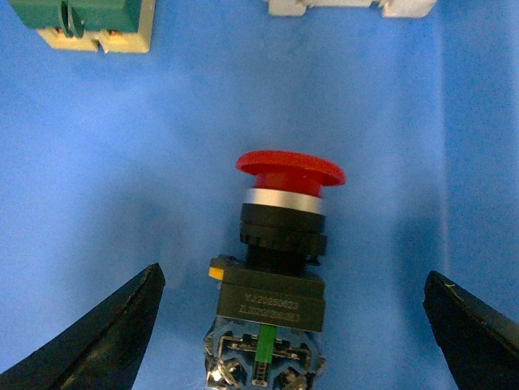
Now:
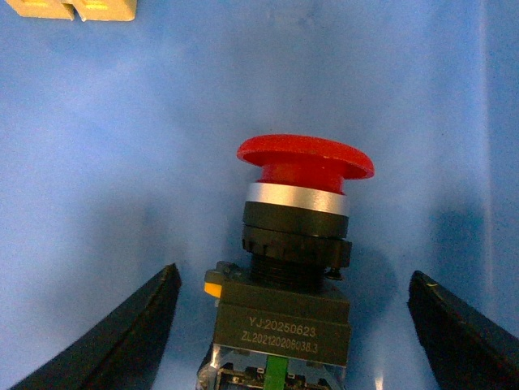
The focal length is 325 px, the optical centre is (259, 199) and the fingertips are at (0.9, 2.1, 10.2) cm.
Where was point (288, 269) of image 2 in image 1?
[276, 256]
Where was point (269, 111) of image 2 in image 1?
[262, 128]
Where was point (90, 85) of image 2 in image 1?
[105, 105]
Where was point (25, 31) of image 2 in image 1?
[54, 60]
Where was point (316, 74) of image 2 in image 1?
[304, 97]
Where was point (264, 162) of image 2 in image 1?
[258, 172]
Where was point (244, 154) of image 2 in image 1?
[241, 166]
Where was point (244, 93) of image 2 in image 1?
[241, 113]
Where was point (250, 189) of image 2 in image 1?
[246, 193]
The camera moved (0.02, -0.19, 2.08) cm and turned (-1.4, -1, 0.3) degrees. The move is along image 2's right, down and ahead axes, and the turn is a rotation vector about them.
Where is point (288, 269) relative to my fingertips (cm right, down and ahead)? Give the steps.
Same point in image 1: (276, 256)
Lens distortion: small
Corrected for the turn = (276, 256) rotated by (1.4, 1, -0.3) degrees = (282, 248)
Parallax in y = 248 - 269 = -21 px
Pixels from centre = 248 - 199 = 49 px
Depth = (focal length · move down - pixels from centre · move ahead) / parallax = (325 · (-0.19) - 49 · 2.08) / (-21) = (-61.75 - 101.92) / (-21) = -163.67 / (-21) = 7.8 cm
Right of the camera = (x - centre x) · depth / focal length = (288 - 259) · 7.8 / 325 = 0.7 cm
Down from the camera = (y - centre y) · depth / focal length = (269 - 199) · 7.8 / 325 = 1.7 cm
From the fingertips = (right, down, depth) - fingertips = (0.7, 1.7, 7.8) - (0.9, 2.1, 10.2) = (-0.2, -0.4, -2.4) cm
Would closing now pinch that exact spot? maybe
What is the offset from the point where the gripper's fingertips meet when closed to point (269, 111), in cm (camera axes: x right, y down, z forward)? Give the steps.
Same point in image 1: (262, 128)
Lens distortion: small
Corrected for the turn = (262, 128) rotated by (1.4, 1, -0.3) degrees = (267, 120)
Parallax in y = 120 - 111 = 9 px, too small to triangulate
Estimated depth ≈ 11.7 cm
Right of the camera = (x - centre x) · depth / focal length = (269 - 259) · 11.7 / 325 = 0.4 cm
Down from the camera = (y - centre y) · depth / focal length = (111 - 199) · 11.7 / 325 = -3.2 cm
From the fingertips = (right, down, depth) - fingertips = (0.4, -3.2, 11.7) - (0.9, 2.1, 10.2) = (-0.5, -5.3, 1.5) cm
Would closing now pinch that exact spot? no
